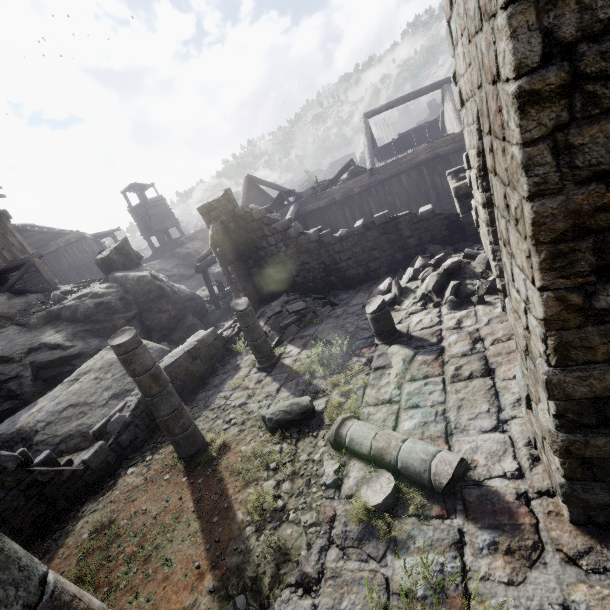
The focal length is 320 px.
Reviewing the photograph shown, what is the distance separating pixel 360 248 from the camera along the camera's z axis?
12933mm

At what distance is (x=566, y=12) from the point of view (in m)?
1.70

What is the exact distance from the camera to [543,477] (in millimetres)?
3988

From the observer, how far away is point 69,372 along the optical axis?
45.4ft

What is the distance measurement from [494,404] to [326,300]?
7796 mm

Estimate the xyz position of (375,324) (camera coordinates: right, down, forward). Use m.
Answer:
(1.80, 0.50, 8.21)

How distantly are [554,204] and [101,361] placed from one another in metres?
13.8

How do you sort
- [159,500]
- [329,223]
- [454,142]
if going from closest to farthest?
[159,500] < [454,142] < [329,223]

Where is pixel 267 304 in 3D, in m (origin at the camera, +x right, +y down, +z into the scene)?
(-1.76, -0.03, 14.99)

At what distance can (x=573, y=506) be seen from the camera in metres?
3.33

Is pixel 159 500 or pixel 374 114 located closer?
pixel 159 500

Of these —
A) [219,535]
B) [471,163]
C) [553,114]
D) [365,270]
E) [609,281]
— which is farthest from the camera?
[365,270]

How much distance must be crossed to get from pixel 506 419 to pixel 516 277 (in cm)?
292

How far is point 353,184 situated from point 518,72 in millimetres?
16854

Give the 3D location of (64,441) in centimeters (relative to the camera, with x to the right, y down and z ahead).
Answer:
(-701, 397, 920)

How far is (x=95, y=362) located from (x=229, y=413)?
695 cm

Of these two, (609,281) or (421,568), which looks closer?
(609,281)

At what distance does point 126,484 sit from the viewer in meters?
6.91

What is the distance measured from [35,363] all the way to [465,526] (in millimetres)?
16151

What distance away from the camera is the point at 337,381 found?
7.55m

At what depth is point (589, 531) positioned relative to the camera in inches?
133

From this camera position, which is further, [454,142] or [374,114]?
[374,114]

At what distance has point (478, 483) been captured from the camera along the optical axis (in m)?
4.24
